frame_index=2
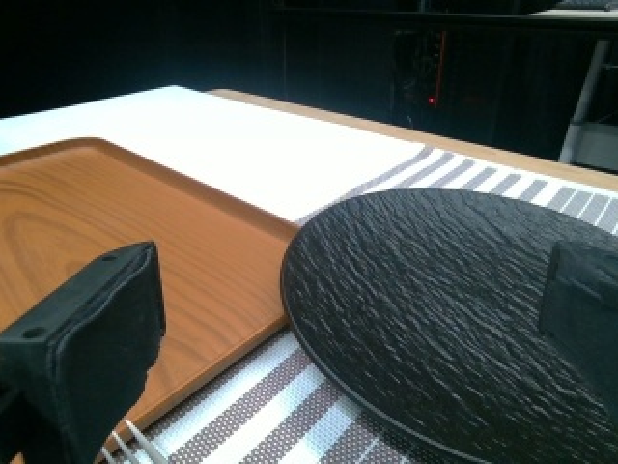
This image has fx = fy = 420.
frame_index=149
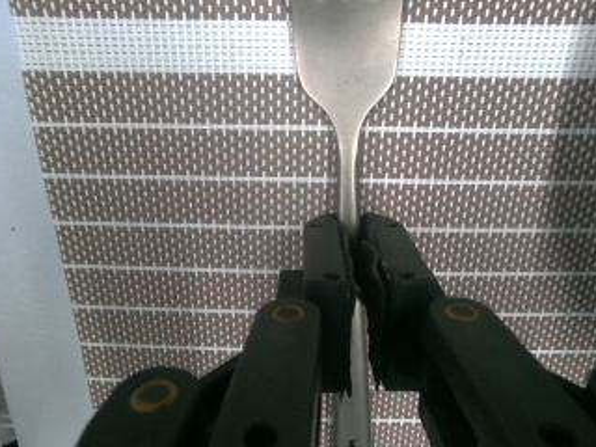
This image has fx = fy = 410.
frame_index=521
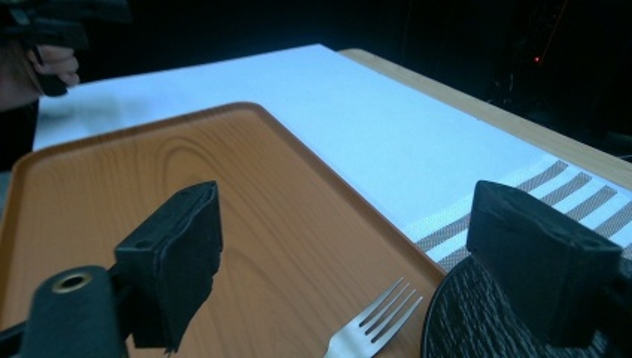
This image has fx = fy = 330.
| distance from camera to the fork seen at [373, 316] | 8in. |
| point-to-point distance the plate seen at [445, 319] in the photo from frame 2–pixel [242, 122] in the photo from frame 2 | 17in. |
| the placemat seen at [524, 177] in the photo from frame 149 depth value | 4in. |
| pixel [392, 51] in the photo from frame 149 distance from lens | 4in. |
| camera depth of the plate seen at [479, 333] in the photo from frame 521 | 7in. |
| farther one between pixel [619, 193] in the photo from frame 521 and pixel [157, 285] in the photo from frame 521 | Pixel [619, 193] in the photo from frame 521. |
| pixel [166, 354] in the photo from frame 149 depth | 5in. |
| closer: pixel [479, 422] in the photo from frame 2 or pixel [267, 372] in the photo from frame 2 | Pixel [479, 422] in the photo from frame 2. |
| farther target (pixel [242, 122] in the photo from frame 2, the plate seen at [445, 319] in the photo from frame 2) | Pixel [242, 122] in the photo from frame 2. |
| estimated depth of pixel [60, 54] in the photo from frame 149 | 4in. |
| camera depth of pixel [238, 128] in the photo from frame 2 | 21in. |
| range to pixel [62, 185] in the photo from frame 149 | 4in. |
